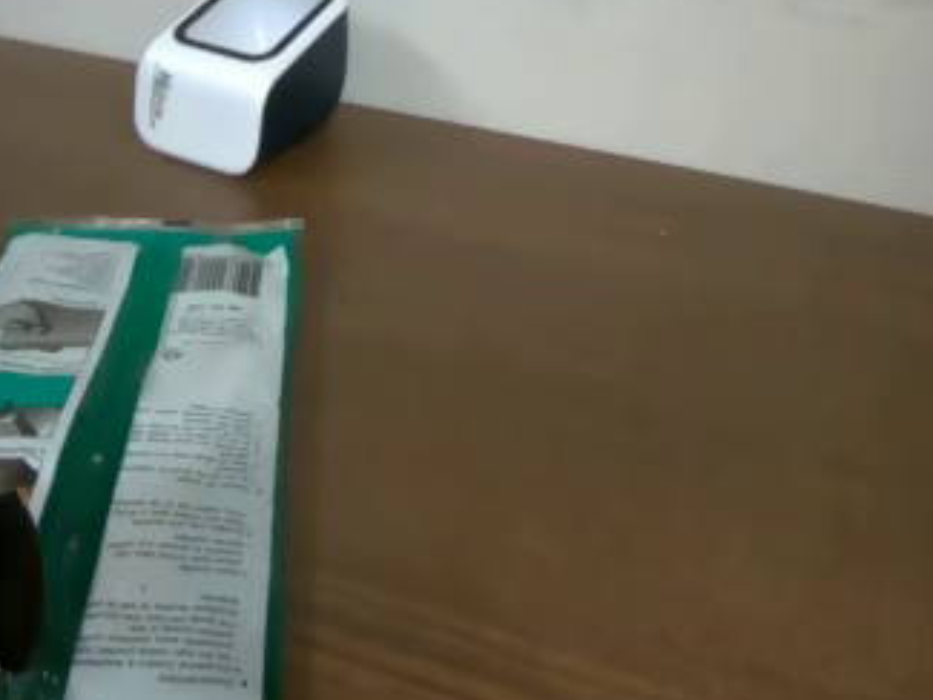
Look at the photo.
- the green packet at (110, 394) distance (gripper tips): 27.5 centimetres
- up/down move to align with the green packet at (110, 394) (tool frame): 12.6 centimetres down
